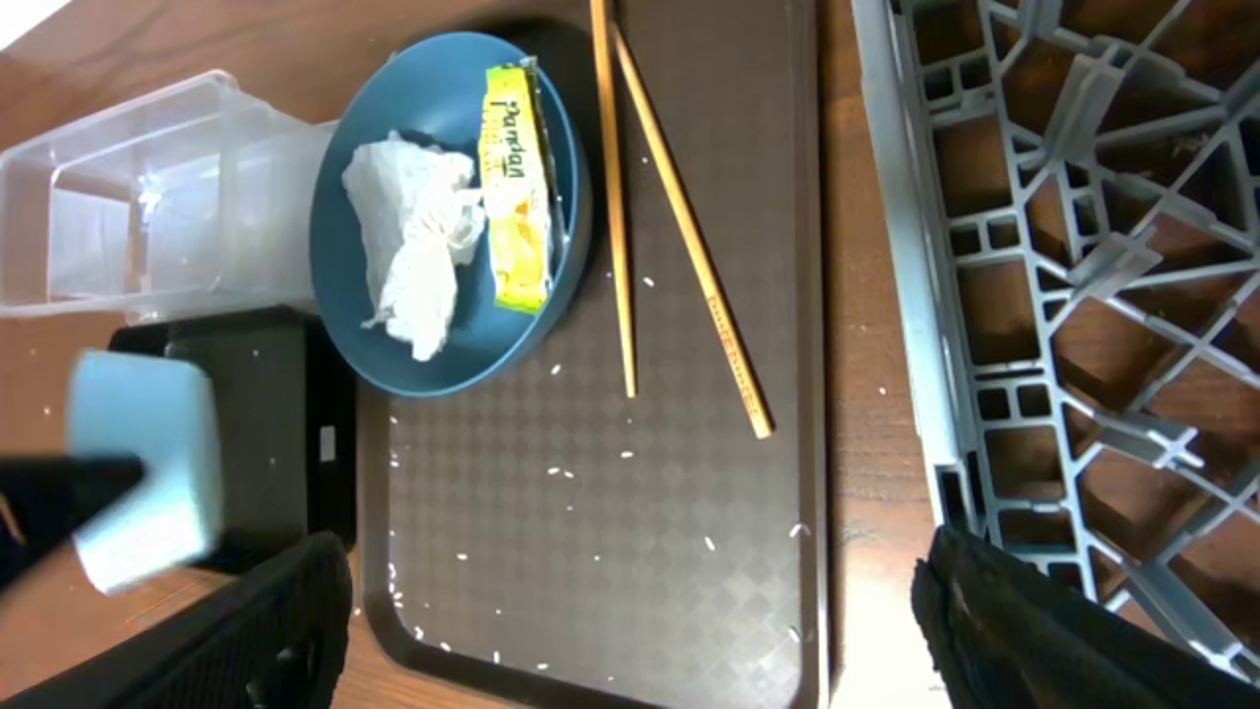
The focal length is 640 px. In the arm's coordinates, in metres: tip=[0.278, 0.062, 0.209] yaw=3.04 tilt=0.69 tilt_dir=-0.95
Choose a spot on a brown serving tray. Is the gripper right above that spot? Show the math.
Brown serving tray: pixel (627, 578)
Spot straight below the gripper: (857, 460)
Offset right in the picture ≈ -0.117 m
Offset up in the picture ≈ -0.068 m
Picture right, in the arm's axes = (cos(yaw), sin(yaw)) = (cos(3.04), sin(3.04)) = (-0.995, 0.101)
Picture up, in the arm's axes = (-sin(yaw), cos(yaw)) = (-0.101, -0.995)
Move = offset right · picture right + offset up · picture up = -0.117 · (-0.995, 0.101) + (-0.068) · (-0.101, -0.995) = (0.123, 0.056) m
New position = tip + move = (0.278, 0.062) + (0.123, 0.056) = (0.401, 0.118) m
Distance to move = √(0.123² + 0.056²) = 0.135 m
Lined up (within 0.02 m)? 0.135 ≥ 0.02, so no
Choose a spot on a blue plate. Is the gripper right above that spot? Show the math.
Blue plate: pixel (422, 97)
Spot straight below the gripper: (857, 460)
Offset right in the picture ≈ -0.243 m
Offset up in the picture ≈ 0.208 m
Picture right, in the arm's axes = (cos(yaw), sin(yaw)) = (cos(3.04), sin(3.04)) = (-0.995, 0.101)
Picture up, in the arm's axes = (-sin(yaw), cos(yaw)) = (-0.101, -0.995)
Move = offset right · picture right + offset up · picture up = -0.243 · (-0.995, 0.101) + 0.208 · (-0.101, -0.995) = (0.221, -0.232) m
New position = tip + move = (0.278, 0.062) + (0.221, -0.232) = (0.499, -0.170) m
Distance to move = √(0.221² + (-0.232)²) = 0.320 m
Lined up (within 0.02 m)? 0.320 ≥ 0.02, so no
